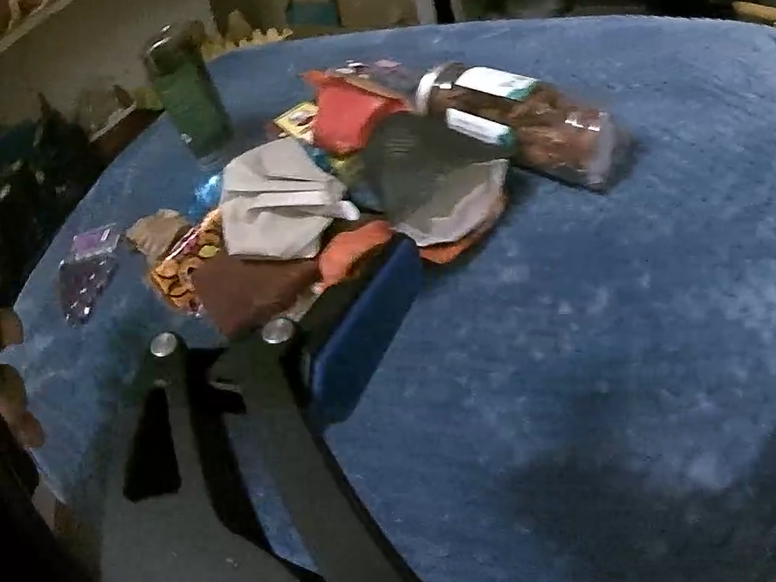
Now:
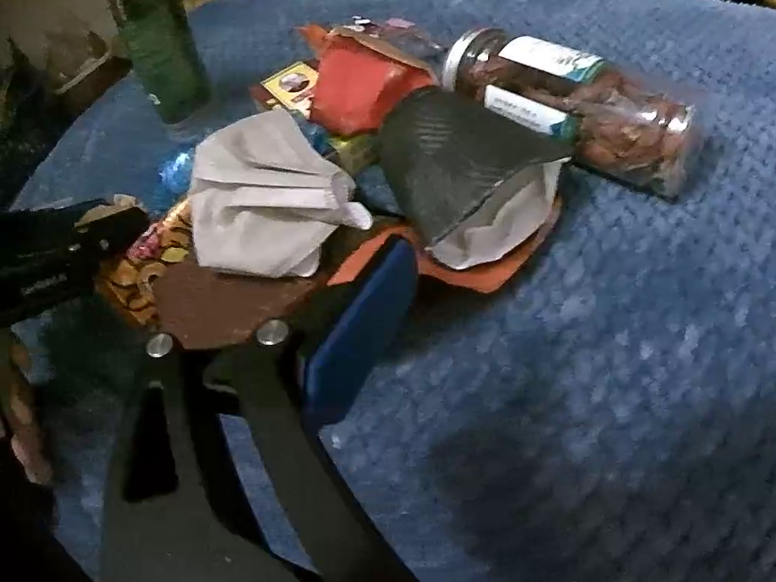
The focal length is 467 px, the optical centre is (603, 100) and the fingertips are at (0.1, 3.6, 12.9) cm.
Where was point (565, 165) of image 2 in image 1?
[509, 167]
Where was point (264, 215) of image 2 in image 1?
[278, 213]
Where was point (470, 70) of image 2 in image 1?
[437, 97]
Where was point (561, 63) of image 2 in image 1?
[503, 86]
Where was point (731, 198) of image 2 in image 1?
[648, 186]
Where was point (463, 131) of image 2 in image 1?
[421, 143]
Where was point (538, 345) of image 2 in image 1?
[478, 303]
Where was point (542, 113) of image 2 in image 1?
[491, 127]
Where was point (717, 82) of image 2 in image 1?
[653, 90]
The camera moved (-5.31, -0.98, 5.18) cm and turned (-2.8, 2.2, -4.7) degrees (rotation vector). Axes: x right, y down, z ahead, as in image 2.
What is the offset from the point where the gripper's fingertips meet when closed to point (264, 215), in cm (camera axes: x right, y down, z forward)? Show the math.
Match in image 1: (278, 213)
Lens distortion: large, but it mostly cancels out here
With the camera's turn undone = (278, 213) rotated by (2.8, -2.2, 4.7) degrees = (246, 164)
Parallax in y = 164 − 215 = -51 px
Pixels from centre = 164 − 100 = 64 px
Depth = (focal length × move down − pixels from centre × move ahead) / parallax = (467 × (-0.98) − 64 × 5.18) / (-51) = (-457.66 − 331.52) / (-51) = -789.18 / (-51) = 15.5 cm
Right of the camera ≈ -14.4 cm
Down from the camera ≈ 4.9 cm
From the fingertips = (right, down, depth) − fingertips = (-14.4, 4.9, 15.5) − (0.1, 3.6, 12.9) = (-14.5, 1.3, 2.6) cm
Would the fingertips close on that exact spot? no
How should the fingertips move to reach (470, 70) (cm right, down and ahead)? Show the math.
Match in image 1: (437, 97)
Lens distortion: too large to triangulate
Depth ≈ 25.6 cm
Right of the camera ≈ -7.6 cm
Down from the camera ≈ -1.7 cm
From the fingertips = (right, down, depth) − fingertips = (-7.6, -1.7, 25.6) − (0.1, 3.6, 12.9) = (-7.7, -5.3, 12.7) cm
Would the fingertips close on that exact spot? no
